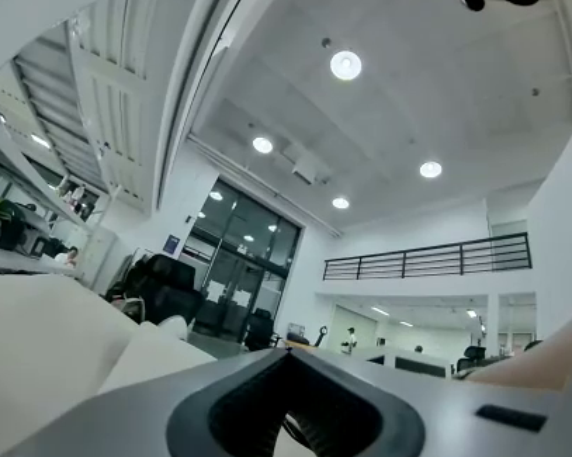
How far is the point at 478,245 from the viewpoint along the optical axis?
393.0 centimetres

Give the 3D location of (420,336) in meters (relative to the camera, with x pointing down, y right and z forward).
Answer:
(3.587, 4.572, 5.884)

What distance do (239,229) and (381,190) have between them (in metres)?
4.607

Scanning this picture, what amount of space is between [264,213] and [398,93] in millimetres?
5055

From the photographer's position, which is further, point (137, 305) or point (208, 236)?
point (208, 236)

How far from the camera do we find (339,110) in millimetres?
4800

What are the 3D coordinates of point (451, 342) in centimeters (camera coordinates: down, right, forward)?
(346.3, 519.7, 504.1)

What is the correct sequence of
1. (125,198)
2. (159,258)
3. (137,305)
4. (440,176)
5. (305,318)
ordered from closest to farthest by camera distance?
(137,305)
(159,258)
(125,198)
(440,176)
(305,318)

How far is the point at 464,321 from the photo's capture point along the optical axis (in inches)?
187.95

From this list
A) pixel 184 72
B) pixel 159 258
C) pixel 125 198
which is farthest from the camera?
pixel 125 198

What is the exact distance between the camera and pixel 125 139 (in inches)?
105.58

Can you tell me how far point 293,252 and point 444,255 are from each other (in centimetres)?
460.6

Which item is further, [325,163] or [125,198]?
[325,163]

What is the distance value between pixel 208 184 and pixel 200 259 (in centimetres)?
212.5

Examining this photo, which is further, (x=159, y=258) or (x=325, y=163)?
(x=325, y=163)

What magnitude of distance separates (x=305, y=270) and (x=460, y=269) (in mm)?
4509

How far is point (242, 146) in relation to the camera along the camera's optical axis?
647.3cm

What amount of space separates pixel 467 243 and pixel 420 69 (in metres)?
3.987

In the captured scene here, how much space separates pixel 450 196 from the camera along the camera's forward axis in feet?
17.894

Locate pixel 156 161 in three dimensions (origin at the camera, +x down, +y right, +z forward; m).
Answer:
(-0.946, -1.759, 2.599)

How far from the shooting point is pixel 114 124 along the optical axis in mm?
2404

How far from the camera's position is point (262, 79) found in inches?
182.14

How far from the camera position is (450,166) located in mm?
4779
